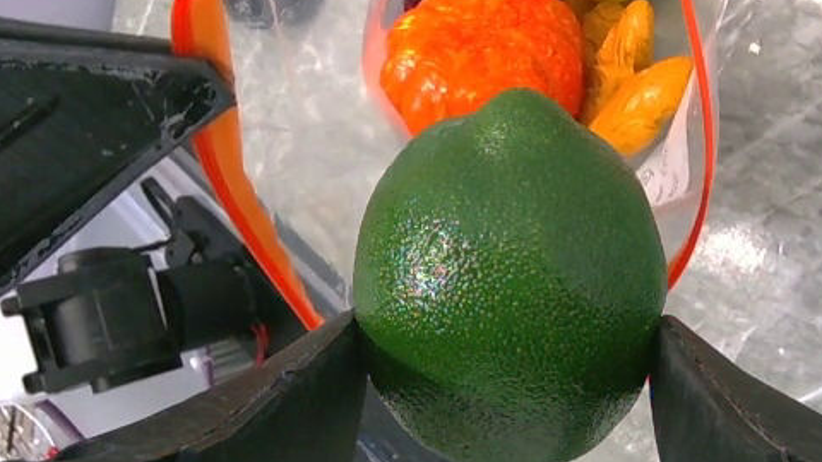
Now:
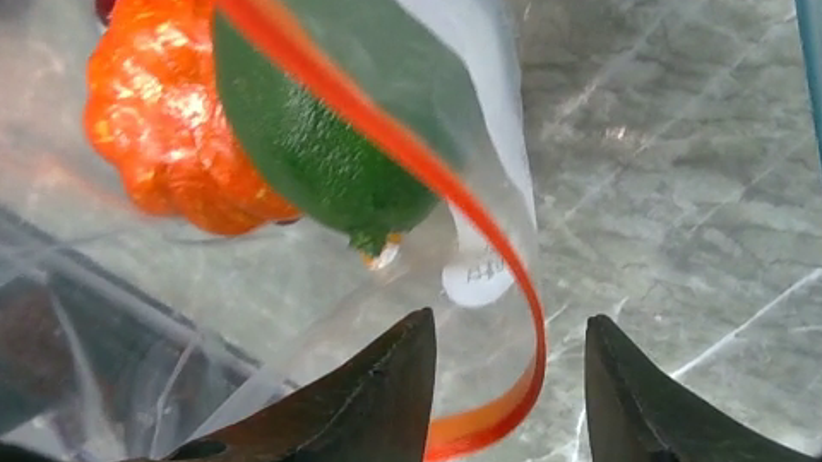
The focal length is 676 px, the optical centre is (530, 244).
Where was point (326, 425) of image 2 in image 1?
on the gripper
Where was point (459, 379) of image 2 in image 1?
hidden
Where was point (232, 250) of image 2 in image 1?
hidden
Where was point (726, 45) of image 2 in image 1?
out of view
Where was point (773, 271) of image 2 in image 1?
out of view
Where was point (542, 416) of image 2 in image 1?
[651, 429]
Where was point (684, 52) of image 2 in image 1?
out of view
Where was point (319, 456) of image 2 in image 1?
on the gripper
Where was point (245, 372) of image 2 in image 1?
hidden
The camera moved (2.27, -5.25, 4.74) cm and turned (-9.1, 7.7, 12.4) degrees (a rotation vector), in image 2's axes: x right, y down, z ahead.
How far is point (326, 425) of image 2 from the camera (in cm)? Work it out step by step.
Same point in image 1: it moves with the camera, so can't triangulate
Depth ≈ 8.5 cm
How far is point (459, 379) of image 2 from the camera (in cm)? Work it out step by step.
Same point in image 1: hidden, so can't triangulate
Depth ≈ 32.9 cm
